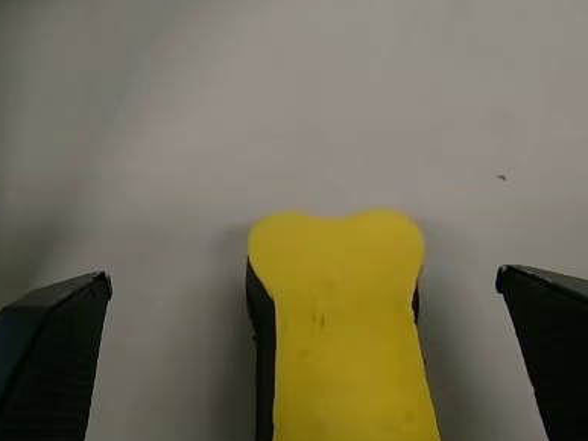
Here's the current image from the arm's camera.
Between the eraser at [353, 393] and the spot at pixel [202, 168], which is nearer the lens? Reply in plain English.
Depth-wise, of the spot at pixel [202, 168] and the eraser at [353, 393], the nearer is the eraser at [353, 393].

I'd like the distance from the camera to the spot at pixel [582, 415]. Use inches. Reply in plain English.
From the lens, the spot at pixel [582, 415] is about 3.3 in away.

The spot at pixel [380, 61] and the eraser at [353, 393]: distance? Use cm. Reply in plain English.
In the real scene, the spot at pixel [380, 61] and the eraser at [353, 393] are separated by 9.0 cm, point to point.

